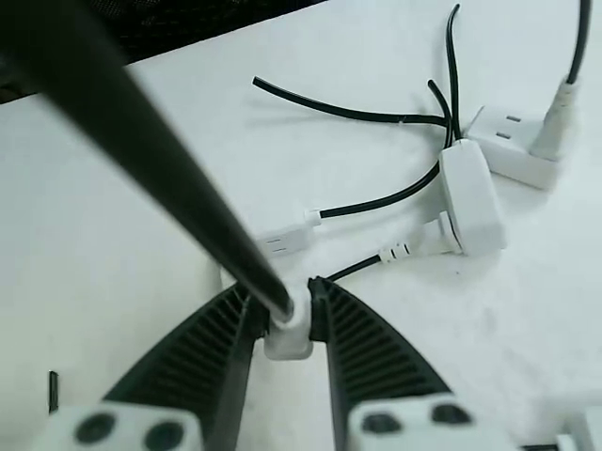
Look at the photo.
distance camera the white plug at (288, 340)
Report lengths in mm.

~123 mm

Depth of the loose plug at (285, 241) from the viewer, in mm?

~222 mm

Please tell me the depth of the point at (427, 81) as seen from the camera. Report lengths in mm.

~269 mm

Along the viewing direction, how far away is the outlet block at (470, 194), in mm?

~193 mm

